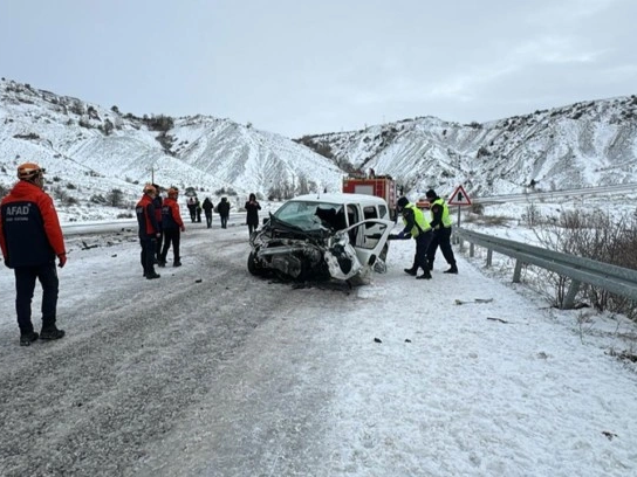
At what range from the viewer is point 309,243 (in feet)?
24.4

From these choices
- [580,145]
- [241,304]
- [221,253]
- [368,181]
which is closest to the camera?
[241,304]

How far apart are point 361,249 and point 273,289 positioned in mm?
1834

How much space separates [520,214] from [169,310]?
90.4 ft

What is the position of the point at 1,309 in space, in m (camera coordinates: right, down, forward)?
(-4.25, 0.95, 5.32)

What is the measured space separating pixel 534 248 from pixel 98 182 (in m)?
41.9

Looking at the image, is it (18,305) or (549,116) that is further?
(549,116)

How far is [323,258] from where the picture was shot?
7.33 m

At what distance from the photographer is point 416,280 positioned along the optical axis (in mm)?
8484

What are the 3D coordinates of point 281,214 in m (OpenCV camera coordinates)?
(-0.77, -0.49, 8.51)

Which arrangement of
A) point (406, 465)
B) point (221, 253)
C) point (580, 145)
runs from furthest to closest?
point (580, 145), point (221, 253), point (406, 465)

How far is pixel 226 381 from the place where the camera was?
3526mm

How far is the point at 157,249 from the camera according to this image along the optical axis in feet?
30.3

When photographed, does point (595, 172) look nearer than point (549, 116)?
Yes

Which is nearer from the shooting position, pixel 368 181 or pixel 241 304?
pixel 241 304

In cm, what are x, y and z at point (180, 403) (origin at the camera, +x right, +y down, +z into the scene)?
(-104, 125, 311)

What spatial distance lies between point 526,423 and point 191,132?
77.2 metres

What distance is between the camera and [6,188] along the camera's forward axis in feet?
96.2

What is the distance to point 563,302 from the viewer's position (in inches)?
245

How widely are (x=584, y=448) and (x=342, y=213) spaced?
5.95 m

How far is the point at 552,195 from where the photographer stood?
3670 cm

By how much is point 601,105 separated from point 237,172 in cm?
6313

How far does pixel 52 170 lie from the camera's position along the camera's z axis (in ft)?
136
